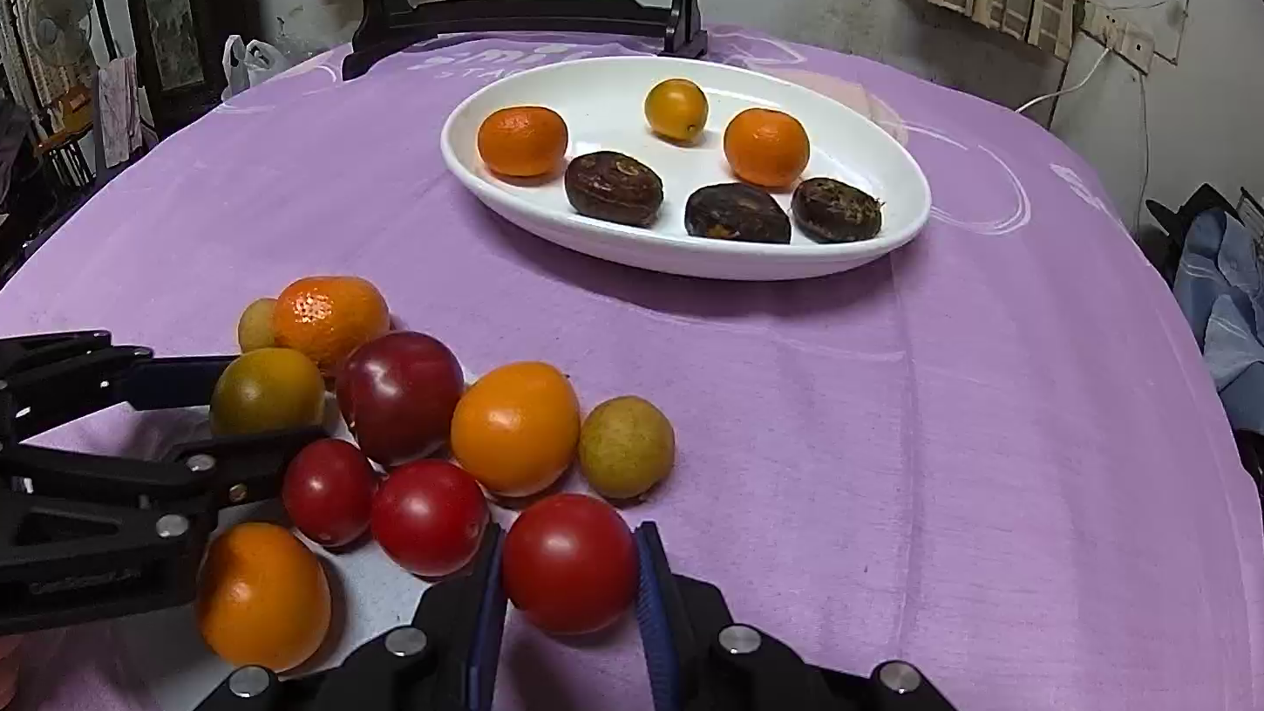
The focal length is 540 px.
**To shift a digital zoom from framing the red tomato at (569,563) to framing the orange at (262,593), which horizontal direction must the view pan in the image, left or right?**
Left

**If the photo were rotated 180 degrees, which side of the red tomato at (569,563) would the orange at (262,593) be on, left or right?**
Right

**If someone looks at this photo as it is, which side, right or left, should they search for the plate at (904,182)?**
Right

